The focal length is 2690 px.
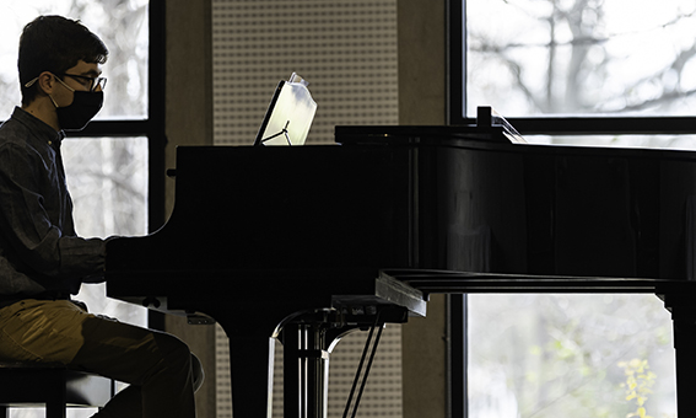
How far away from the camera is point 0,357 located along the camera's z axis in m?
6.58

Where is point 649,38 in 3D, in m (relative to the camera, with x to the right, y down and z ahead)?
(1.05, -0.59, 9.33)

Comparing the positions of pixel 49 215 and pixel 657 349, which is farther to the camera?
pixel 657 349

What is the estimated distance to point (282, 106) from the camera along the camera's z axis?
638 centimetres

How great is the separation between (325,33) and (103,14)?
0.88 meters

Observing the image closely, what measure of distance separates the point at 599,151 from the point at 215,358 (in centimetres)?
305

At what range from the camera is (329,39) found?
917cm

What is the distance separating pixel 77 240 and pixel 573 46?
3.51m

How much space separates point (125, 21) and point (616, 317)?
6.65 feet

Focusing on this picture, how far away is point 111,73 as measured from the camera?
952 cm

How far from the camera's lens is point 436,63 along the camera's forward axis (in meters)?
9.23

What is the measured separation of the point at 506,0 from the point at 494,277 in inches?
132

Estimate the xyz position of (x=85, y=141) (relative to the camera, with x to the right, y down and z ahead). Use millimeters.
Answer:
(-923, -235, 9476)

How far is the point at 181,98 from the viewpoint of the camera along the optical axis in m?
9.34

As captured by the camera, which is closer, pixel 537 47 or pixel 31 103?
pixel 31 103

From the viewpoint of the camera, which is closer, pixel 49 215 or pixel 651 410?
pixel 49 215

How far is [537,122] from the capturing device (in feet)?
30.4

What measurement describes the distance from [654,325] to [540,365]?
16.3 inches

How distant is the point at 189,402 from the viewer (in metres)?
6.40

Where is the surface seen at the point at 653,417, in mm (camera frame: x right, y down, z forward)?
(1030, 701, 9053)

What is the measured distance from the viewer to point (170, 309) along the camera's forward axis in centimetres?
604
